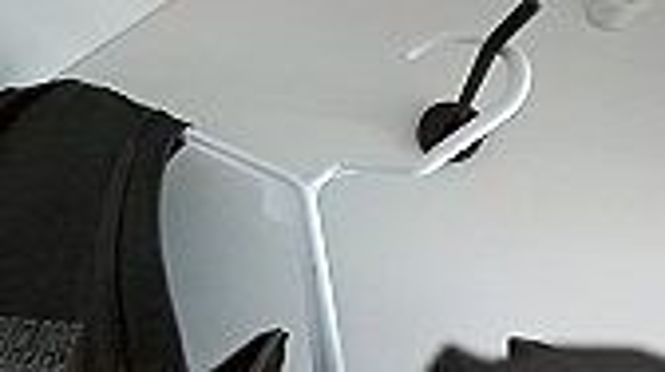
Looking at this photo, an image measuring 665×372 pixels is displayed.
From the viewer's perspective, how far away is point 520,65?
21.7 cm

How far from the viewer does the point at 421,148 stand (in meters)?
0.21

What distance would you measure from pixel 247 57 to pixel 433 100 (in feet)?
0.43

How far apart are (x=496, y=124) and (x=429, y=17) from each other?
0.09 metres

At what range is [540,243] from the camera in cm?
19.4

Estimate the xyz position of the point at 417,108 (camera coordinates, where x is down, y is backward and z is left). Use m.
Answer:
(-0.054, -0.222, -0.056)

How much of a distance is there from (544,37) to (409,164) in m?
0.12

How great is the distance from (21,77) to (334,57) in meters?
0.23

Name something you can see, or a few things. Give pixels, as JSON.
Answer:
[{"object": "white hanger", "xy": [314, 219]}]

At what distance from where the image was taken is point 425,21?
0.24 m

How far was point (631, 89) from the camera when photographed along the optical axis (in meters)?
0.21

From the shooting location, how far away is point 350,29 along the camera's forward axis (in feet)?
0.80

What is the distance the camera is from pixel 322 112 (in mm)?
229

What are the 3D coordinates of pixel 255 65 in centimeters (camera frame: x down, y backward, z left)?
(-9.1, -24.7, 5.0)

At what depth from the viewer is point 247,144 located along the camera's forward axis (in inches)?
9.04
